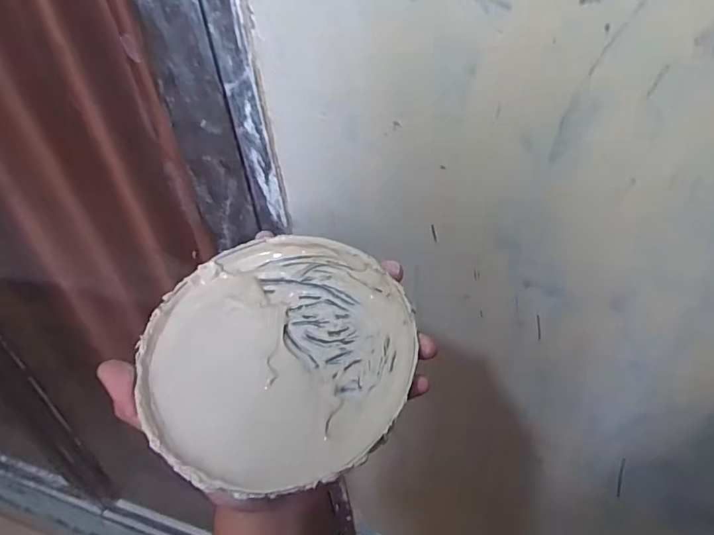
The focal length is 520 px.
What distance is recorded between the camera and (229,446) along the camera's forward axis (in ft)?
0.837

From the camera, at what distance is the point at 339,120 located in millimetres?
405

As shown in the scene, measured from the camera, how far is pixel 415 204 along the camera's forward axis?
16.96 inches

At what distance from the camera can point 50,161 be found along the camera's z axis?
983 millimetres

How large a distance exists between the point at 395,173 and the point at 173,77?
210 millimetres

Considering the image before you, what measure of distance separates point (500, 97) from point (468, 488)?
1.575 feet

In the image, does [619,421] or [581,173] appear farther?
[619,421]

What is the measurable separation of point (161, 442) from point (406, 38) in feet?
0.946

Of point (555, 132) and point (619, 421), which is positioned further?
point (619, 421)

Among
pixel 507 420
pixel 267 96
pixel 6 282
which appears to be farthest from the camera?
pixel 6 282

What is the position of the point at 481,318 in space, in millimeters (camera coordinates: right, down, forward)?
(115, 47, 480)

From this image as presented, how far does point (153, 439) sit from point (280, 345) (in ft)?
0.260

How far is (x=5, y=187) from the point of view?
928 millimetres

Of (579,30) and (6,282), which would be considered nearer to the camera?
(579,30)

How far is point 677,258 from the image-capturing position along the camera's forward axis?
37.4 centimetres

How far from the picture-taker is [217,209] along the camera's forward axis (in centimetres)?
52.9

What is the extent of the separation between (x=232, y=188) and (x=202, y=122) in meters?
0.067

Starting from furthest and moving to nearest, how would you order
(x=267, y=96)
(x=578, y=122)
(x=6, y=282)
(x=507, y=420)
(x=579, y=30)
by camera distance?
(x=6, y=282) > (x=507, y=420) > (x=267, y=96) > (x=578, y=122) > (x=579, y=30)

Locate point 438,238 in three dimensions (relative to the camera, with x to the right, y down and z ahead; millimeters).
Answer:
(69, -24, 440)

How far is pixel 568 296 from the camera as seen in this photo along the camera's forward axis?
427 mm

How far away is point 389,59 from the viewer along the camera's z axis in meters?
0.362

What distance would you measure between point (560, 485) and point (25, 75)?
40.86 inches

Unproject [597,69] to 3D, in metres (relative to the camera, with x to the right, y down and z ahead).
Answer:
(0.148, -0.122, 0.321)
